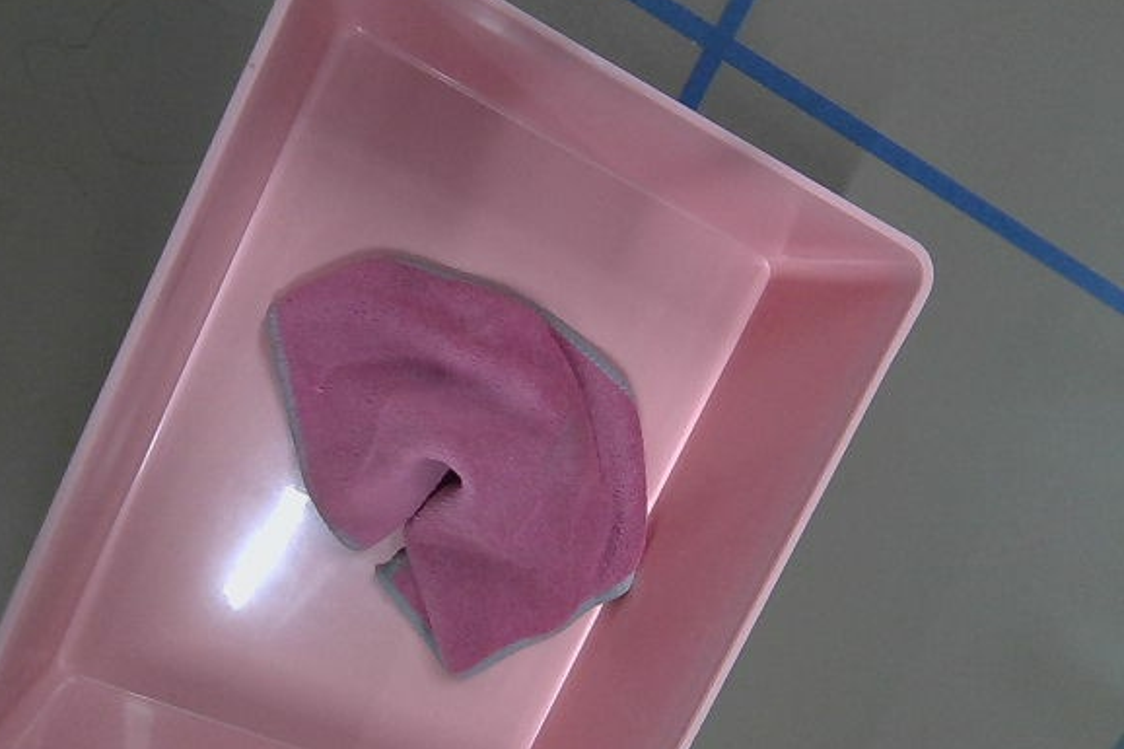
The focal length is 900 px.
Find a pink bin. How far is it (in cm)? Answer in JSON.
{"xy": [207, 697], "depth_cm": 41.0}
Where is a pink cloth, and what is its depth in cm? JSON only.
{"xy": [457, 419], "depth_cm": 35.2}
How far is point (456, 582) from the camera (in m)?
0.402
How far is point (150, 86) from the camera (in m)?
0.362
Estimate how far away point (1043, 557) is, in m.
0.481
